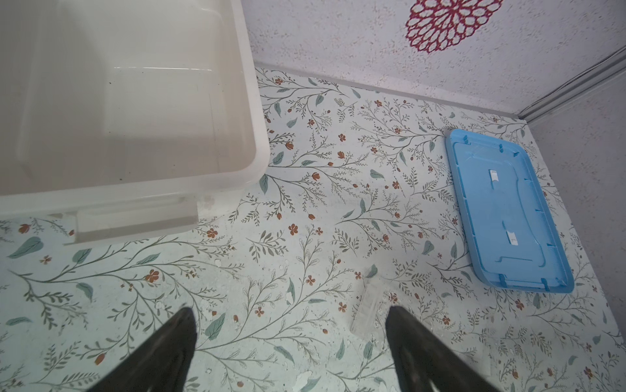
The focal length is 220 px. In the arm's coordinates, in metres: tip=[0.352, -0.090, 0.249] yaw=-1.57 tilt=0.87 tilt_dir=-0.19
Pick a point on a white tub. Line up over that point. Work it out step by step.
White tub: at (133, 139)
Where the gripper would land: (254, 298)
Gap right in the picture ≈ -0.205 m
Gap up in the picture ≈ 0.222 m
Picture right, in the arm's axes = (cos(yaw), sin(yaw)) = (cos(-1.57), sin(-1.57)) = (0.001, -1.000)
Picture up, in the arm's axes = (-sin(yaw), cos(yaw)) = (1.000, 0.001)
Move = gap right × picture right + gap up × picture up = -0.205 × (0.001, -1.000) + 0.222 × (1.000, 0.001) = (0.222, 0.205) m
New position = tip + move = (0.352, -0.090) + (0.222, 0.205) = (0.574, 0.115) m
Length of the move = √(0.222² + 0.205²) = 0.302 m
Already lined up (within 0.02 m)? 0.302 ≥ 0.02, so no
